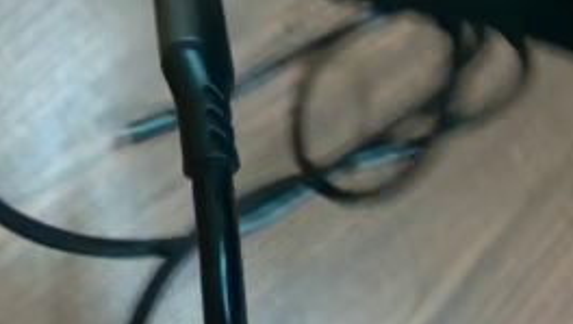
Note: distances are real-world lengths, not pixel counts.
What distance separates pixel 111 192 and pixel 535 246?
0.231 meters

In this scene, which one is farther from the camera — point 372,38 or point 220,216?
point 372,38

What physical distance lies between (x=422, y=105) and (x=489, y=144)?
0.045 m

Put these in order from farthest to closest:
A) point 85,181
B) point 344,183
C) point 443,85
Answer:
point 443,85 → point 344,183 → point 85,181

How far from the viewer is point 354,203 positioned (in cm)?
36.4

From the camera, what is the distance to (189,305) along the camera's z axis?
330 mm

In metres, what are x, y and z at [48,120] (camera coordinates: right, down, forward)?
(-0.109, -0.019, 0.320)

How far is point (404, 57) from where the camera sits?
0.382 m

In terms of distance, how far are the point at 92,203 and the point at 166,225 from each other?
36mm

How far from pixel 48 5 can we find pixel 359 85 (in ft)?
0.514

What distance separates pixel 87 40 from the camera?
330 millimetres

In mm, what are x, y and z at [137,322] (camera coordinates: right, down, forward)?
(-70, 75, 322)

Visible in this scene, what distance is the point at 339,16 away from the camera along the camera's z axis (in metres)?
0.372

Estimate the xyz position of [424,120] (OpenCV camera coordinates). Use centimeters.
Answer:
(7.2, -2.1, 38.1)

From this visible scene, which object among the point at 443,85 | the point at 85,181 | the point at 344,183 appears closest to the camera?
the point at 85,181

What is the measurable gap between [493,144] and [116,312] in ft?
0.719

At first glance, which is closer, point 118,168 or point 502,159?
point 118,168

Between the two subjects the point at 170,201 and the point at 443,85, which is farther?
the point at 443,85

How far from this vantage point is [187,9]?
0.102 m

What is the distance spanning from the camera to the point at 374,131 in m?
0.371

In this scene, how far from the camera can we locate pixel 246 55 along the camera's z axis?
0.354 meters

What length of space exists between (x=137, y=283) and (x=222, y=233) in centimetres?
24.3

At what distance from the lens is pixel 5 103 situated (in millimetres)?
315
